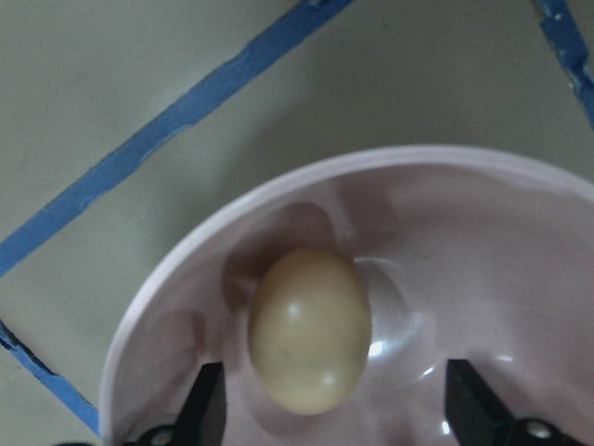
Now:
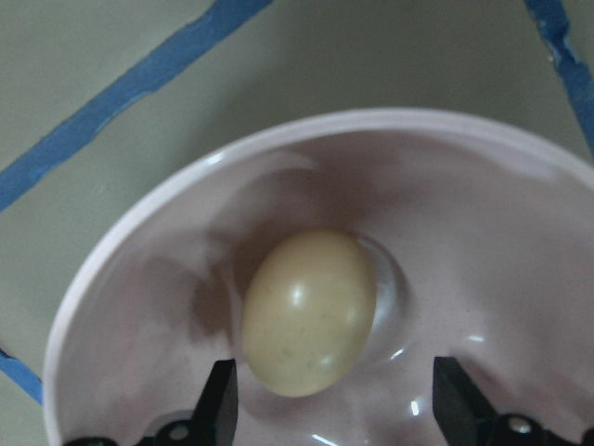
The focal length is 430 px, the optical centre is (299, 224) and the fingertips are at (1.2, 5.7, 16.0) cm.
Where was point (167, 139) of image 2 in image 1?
[205, 168]
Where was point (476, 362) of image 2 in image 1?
[501, 375]
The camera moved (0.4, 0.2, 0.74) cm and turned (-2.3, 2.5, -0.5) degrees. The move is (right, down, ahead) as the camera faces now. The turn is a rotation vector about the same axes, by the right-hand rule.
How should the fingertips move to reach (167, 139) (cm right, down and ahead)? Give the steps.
In image 1: (205, 168)
Lens distortion: small
Without the rotation = (205, 168) rotated by (2.3, -2.5, 0.5) degrees = (185, 149)
Parallax in x = 185 − 167 = 18 px
Pixels from centre = 185 − 299 = -114 px
Depth = (focal length × move right − pixels from centre × move ahead) ÷ parallax = (430 × 0.4 − (-114) × 0.74) ÷ 18 = (172 − (-84.36)) ÷ 18 = 256.36 ÷ 18 = 14.2 cm
Right of the camera = (x − centre x) × depth ÷ focal length = (167 − 299) × 14.2 ÷ 430 = -4.4 cm
Down from the camera = (y − centre y) × depth ÷ focal length = (139 − 224) × 14.2 ÷ 430 = -2.8 cm
From the fingertips = (right, down, depth) − fingertips = (-4.4, -2.8, 14.2) − (1.2, 5.7, 16.0) = (-5.6, -8.5, -1.8) cm
Would the fingertips close on that exact spot? no
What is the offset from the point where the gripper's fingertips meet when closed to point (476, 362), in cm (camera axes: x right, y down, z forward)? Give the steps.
In image 1: (501, 375)
Lens distortion: small
Without the rotation = (501, 375) rotated by (2.3, -2.5, 0.5) degrees = (475, 355)
Parallax in y = 355 − 362 = -7 px, too small to triangulate
Estimated depth ≈ 16.1 cm
Right of the camera = (x − centre x) × depth ÷ focal length = (476 − 299) × 16.1 ÷ 430 = 6.6 cm
Down from the camera = (y − centre y) × depth ÷ focal length = (362 − 224) × 16.1 ÷ 430 = 5.2 cm
From the fingertips = (right, down, depth) − fingertips = (6.6, 5.2, 16.1) − (1.2, 5.7, 16.0) = (5.4, -0.5, 0.1) cm
Would the fingertips close on that exact spot? no
